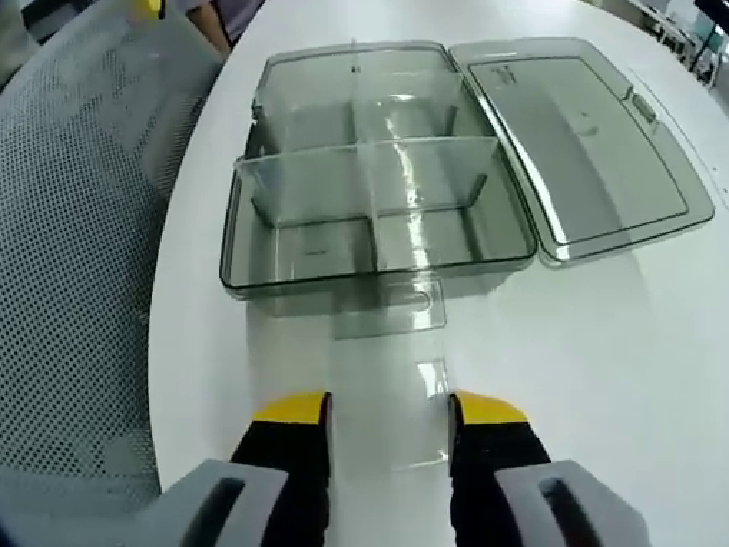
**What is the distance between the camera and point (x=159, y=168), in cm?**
20.1 centimeters from the camera.

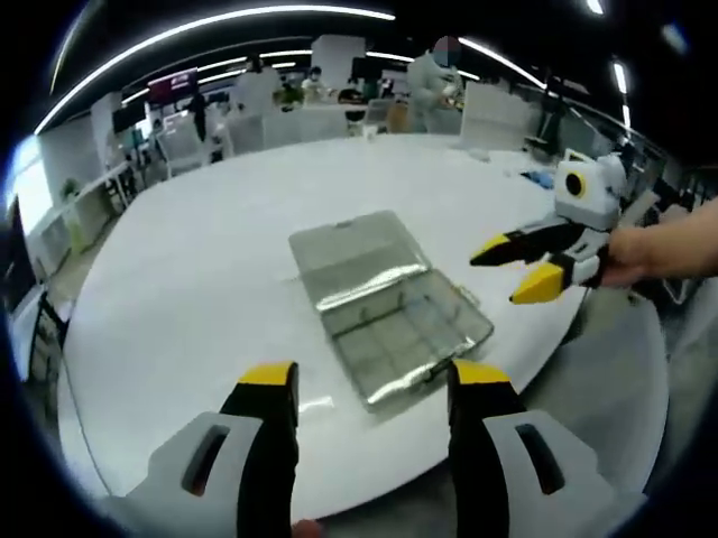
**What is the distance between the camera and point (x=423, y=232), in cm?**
45.8 centimeters from the camera.

